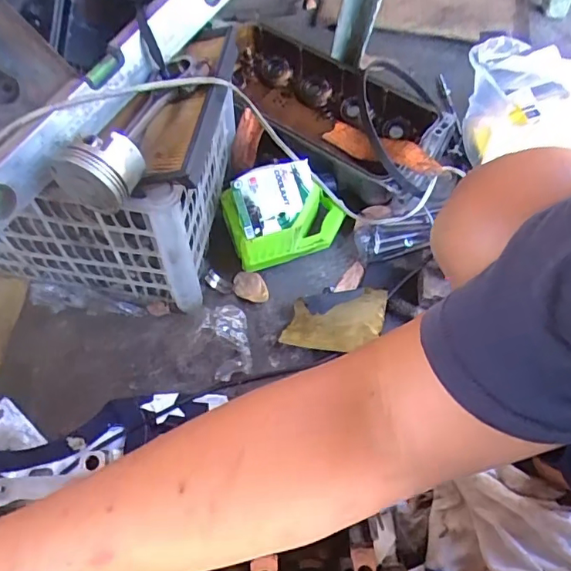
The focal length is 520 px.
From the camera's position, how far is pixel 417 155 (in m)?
0.79

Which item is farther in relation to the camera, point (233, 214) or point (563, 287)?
point (233, 214)

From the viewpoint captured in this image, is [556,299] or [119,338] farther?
[119,338]

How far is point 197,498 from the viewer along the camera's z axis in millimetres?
257

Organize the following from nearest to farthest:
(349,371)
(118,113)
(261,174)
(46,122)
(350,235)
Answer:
(349,371)
(46,122)
(118,113)
(261,174)
(350,235)

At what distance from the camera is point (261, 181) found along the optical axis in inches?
29.18

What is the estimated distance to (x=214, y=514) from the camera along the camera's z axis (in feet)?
0.84

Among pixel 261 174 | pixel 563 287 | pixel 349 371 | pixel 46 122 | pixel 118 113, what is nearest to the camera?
pixel 563 287

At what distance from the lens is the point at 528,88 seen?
2.893 ft

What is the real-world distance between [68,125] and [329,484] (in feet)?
1.44

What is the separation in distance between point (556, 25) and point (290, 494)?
1111mm

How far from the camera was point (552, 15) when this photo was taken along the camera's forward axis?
103.2 cm

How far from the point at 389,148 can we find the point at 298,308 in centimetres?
29.0

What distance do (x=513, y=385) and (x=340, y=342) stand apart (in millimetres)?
495

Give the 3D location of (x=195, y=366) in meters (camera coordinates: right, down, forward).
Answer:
(-0.126, 0.114, 0.735)

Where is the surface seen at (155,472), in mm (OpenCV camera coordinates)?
(-68, 97, 272)

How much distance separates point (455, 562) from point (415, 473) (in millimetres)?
409

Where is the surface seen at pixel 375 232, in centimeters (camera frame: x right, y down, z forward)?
(13.6, -8.0, 79.2)

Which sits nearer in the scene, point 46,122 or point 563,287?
point 563,287

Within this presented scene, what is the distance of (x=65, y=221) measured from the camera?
1.984 ft

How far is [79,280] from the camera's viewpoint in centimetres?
75.2

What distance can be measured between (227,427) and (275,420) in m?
0.03

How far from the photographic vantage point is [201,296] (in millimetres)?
748
